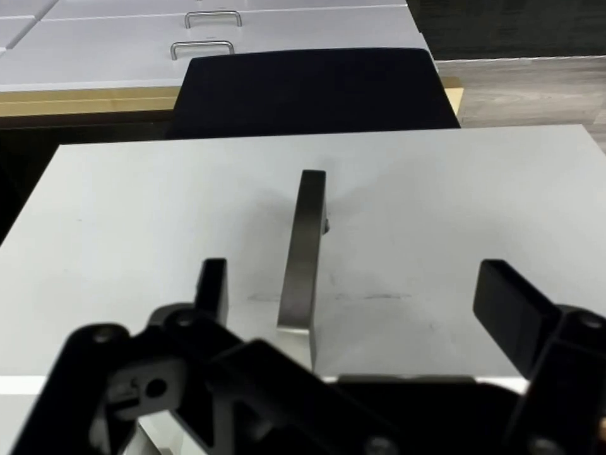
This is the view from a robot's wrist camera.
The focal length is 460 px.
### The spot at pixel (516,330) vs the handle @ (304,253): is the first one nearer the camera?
Yes.

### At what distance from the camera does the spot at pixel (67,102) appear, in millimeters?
714mm.

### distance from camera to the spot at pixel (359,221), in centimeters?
23.8cm.

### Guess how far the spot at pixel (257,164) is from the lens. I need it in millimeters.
277mm.

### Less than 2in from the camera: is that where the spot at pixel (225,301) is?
No.

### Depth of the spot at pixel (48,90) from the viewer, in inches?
28.7in.

